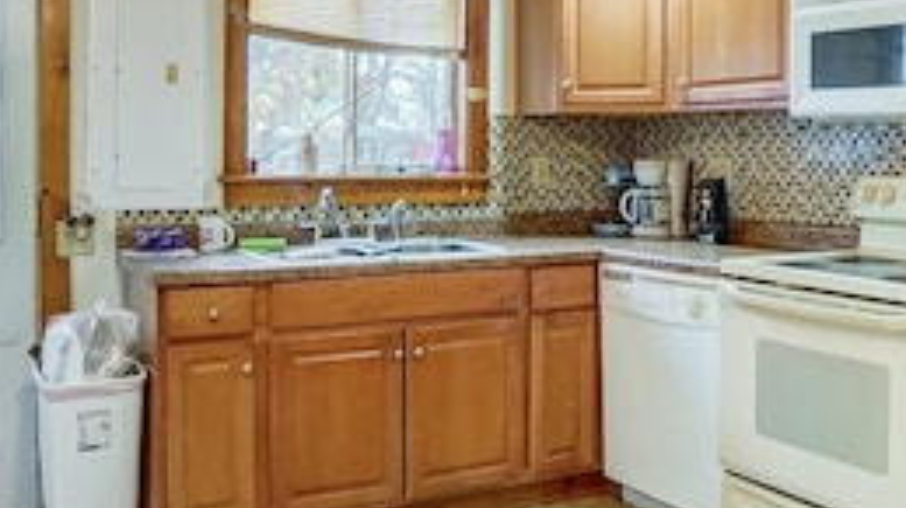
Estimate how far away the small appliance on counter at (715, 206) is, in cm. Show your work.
Endpoints: (709, 175), (713, 244)
Real size ~ 25.3 cm
Apparent size = sqrt((713 - 709)**2 + (244 - 175)**2) = 69 px
Focal length ~ 1060 px
Depth = focal length * real size / apparent size = 1060 * 25.3 / 69 = 388.7 cm
